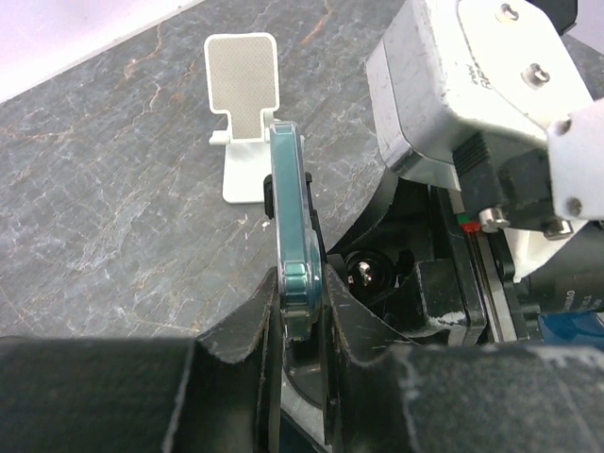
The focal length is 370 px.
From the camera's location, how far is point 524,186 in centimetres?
7.0

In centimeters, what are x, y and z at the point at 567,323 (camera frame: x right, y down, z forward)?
(22.1, 8.1, 31.0)

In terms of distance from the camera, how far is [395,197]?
146 millimetres

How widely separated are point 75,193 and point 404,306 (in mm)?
399

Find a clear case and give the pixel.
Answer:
[287, 208]

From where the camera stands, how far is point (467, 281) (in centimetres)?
11.3

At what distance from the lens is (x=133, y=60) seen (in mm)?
488

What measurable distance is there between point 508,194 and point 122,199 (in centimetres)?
40.6

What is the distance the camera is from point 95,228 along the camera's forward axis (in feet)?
1.259

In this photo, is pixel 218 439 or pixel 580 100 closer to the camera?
pixel 218 439

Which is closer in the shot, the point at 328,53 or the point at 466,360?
the point at 466,360

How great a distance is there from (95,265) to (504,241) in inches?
14.67

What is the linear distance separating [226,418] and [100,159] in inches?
17.57

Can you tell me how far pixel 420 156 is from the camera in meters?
0.079

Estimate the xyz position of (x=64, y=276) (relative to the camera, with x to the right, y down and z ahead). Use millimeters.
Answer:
(-240, 47, 362)

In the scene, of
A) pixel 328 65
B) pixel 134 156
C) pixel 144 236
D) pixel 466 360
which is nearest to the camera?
pixel 466 360

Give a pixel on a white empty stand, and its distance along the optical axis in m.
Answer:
[243, 94], 0.343 m

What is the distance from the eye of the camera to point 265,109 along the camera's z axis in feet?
1.139

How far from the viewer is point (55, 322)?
13.51 inches
